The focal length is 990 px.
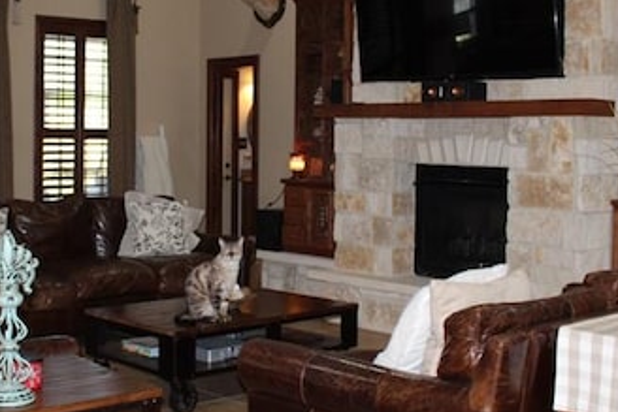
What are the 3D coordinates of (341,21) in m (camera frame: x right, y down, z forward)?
(0.29, -1.62, 8.60)

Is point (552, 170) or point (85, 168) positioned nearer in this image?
point (552, 170)

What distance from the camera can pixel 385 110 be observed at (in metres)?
7.61

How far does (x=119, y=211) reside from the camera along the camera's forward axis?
7.68m

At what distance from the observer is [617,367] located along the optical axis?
305cm

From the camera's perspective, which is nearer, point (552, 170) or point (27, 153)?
point (552, 170)

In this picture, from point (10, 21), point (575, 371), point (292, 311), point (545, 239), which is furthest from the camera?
point (10, 21)

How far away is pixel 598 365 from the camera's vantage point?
3.09 metres

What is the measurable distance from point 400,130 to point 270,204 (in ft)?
7.12

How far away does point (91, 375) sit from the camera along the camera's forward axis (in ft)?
11.3

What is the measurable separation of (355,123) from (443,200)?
0.96 meters

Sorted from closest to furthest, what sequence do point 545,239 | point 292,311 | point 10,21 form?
point 292,311, point 545,239, point 10,21

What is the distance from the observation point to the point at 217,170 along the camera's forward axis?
10444mm

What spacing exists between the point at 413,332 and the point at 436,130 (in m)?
4.21

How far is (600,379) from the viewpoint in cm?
309

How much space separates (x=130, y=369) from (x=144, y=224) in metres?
1.63

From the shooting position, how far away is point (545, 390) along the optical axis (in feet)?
11.0

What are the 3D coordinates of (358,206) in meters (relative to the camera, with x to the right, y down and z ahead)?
(0.40, 0.00, 8.02)

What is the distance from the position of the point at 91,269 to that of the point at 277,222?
2.61 metres

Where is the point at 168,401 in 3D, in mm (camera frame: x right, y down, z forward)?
(-772, 1073, 5422)

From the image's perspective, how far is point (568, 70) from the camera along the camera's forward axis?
21.9 feet

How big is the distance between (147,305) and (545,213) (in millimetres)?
2767

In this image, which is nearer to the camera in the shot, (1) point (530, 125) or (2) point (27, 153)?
(1) point (530, 125)
